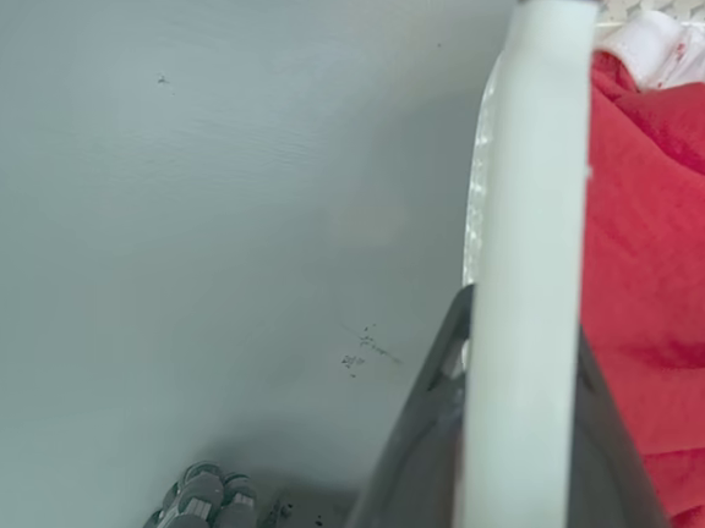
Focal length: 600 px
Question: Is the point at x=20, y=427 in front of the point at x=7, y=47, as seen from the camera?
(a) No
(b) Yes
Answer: (a)

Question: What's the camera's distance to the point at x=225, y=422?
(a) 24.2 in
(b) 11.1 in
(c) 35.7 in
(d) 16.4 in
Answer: (d)

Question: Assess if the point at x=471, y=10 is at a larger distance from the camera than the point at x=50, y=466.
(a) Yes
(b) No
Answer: (b)

